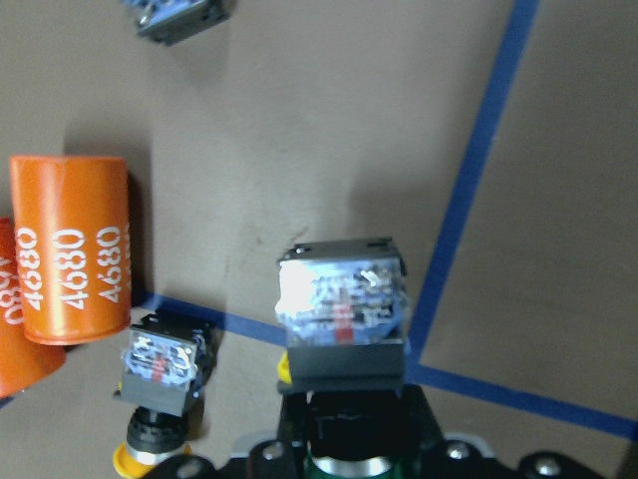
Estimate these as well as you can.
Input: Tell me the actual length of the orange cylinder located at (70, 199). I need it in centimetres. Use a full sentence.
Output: Judging from the image, the orange cylinder located at (70, 199) is about 7.9 centimetres long.
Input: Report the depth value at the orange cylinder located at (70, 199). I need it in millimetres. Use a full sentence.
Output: In camera coordinates, the orange cylinder located at (70, 199) has a depth of 190 millimetres.
